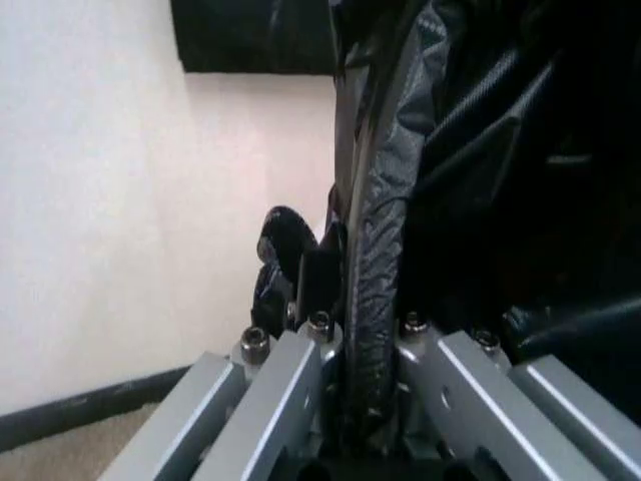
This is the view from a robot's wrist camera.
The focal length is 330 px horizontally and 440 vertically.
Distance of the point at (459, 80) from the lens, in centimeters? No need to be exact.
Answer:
Around 10 centimeters.
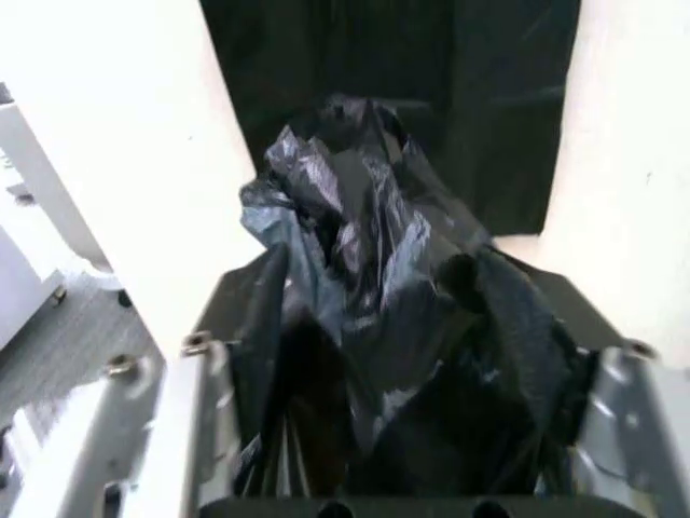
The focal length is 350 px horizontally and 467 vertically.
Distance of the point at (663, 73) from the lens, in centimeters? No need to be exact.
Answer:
Around 28 centimeters.
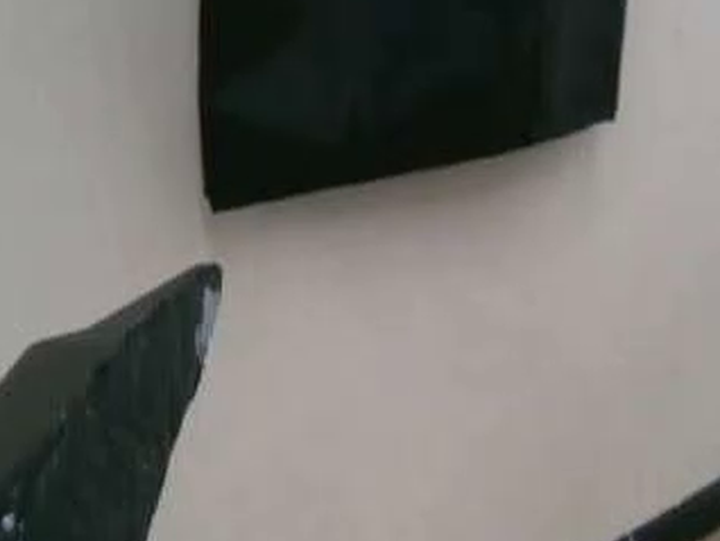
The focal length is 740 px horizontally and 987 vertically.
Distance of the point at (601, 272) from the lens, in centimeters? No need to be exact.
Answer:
Around 62 centimeters.
